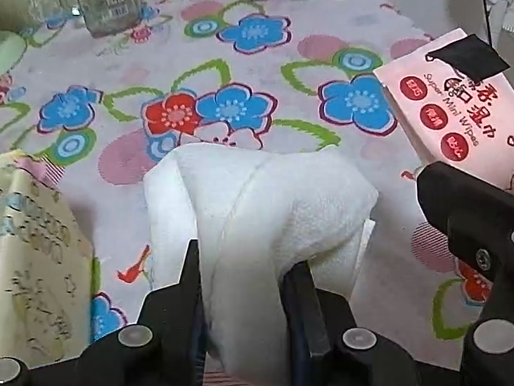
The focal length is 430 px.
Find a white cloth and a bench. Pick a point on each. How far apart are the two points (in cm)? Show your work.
White cloth: pixel (259, 208), depth ~ 9.7 cm
Bench: pixel (125, 60), depth ~ 47.4 cm
Difference in the image plane ~ 17.4 cm
Depth difference = 47.4 - 9.7 = 37.7 cm
Distance = sqrt(difference in the image plane**2 + depth difference**2) = sqrt(17.4**2 + 37.7**2) = 41.5 cm
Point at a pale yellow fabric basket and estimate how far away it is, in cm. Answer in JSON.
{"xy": [41, 215], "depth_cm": 20.6}
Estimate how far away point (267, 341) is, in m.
0.08
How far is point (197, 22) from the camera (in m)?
0.52
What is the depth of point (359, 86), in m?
0.37
